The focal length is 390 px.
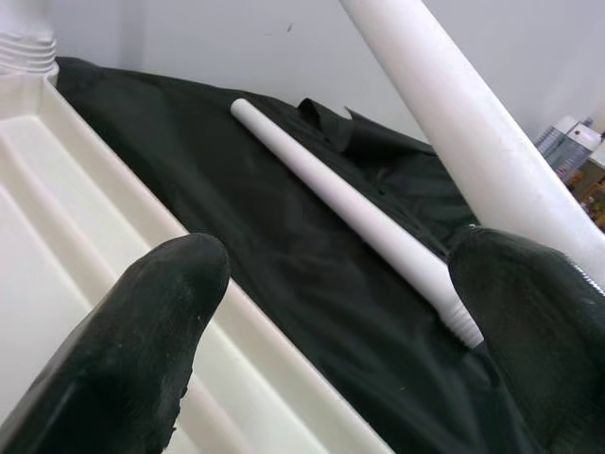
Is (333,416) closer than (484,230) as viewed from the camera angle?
No

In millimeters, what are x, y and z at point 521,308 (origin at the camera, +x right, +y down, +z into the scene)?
(41, 15, 72)

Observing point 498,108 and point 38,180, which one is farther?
point 38,180

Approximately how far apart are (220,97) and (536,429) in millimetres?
527

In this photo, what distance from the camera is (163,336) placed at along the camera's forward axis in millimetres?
64

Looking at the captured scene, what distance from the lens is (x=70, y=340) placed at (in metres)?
0.062

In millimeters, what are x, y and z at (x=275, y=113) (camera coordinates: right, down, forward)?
(-44, -171, 574)

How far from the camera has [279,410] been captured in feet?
0.623

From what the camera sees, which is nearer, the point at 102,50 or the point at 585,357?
the point at 585,357

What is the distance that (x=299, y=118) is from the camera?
606 millimetres

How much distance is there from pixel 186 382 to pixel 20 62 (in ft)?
0.856

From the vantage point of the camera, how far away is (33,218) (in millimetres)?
218

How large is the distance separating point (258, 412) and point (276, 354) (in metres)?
0.029

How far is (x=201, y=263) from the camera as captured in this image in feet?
0.274

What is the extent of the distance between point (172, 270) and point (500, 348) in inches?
2.68

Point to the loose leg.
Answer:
[350,202]

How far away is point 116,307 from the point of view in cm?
6.3

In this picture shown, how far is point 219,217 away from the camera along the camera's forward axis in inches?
12.88
